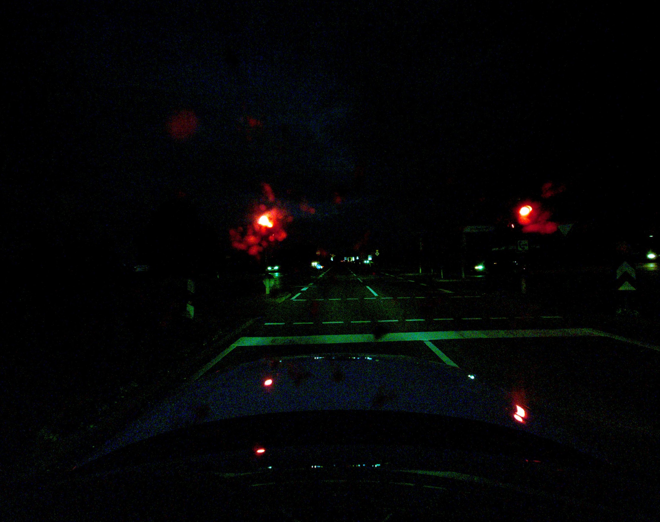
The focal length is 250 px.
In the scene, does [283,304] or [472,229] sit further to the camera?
[472,229]

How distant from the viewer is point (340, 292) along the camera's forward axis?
39.4 ft

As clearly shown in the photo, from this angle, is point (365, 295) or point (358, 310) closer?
point (358, 310)

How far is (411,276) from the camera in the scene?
74.5 feet

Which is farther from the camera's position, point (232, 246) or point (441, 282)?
point (232, 246)

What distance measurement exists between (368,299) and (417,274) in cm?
1668

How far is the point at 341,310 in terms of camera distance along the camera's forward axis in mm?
7604

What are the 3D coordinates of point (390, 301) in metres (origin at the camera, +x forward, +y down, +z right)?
(8.92, 1.51, 2.02)

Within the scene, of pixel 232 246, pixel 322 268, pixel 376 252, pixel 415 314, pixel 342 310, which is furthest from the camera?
pixel 376 252

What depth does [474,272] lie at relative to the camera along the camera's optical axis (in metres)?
23.0

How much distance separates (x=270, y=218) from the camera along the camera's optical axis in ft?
35.4

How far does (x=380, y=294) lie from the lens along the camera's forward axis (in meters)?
11.1

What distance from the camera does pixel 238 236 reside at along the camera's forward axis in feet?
117

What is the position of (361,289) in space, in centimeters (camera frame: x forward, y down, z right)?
(1305, 156, 143)

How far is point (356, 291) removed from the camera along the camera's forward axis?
12.4 m

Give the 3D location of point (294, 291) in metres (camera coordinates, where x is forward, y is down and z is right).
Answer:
(12.60, 1.63, -2.05)

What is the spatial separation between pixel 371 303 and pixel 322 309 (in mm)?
1863

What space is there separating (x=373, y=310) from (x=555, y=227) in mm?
9023

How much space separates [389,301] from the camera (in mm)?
9063

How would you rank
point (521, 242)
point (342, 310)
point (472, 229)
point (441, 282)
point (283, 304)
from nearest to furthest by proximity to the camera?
point (342, 310) < point (283, 304) < point (521, 242) < point (441, 282) < point (472, 229)

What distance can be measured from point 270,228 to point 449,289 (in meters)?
9.19

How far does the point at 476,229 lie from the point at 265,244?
1487 centimetres

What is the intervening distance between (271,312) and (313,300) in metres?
2.49
